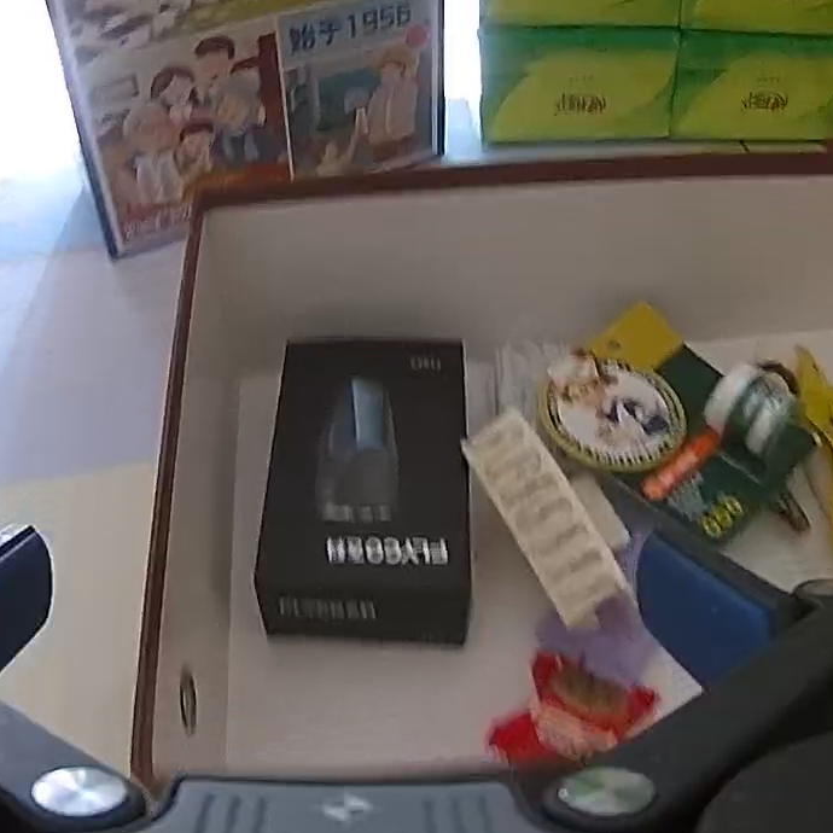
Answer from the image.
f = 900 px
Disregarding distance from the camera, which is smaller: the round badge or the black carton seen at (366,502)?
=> the round badge
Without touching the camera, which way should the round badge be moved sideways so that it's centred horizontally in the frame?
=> left
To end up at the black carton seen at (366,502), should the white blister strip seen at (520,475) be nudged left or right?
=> left
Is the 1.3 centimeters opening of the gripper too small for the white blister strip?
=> yes
